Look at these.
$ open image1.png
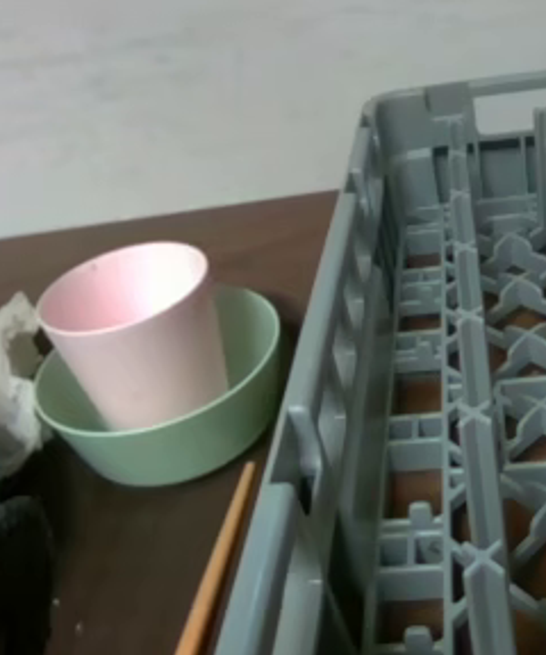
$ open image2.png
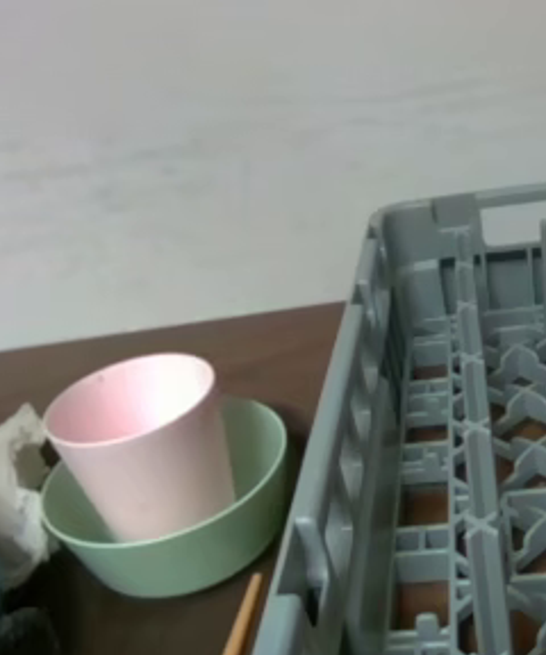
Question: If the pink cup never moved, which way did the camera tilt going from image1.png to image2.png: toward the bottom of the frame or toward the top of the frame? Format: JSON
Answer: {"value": "toward the top of the frame"}

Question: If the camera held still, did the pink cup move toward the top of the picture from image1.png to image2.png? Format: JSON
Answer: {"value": "no"}

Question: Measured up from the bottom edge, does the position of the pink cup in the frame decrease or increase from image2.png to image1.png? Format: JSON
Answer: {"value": "increase"}

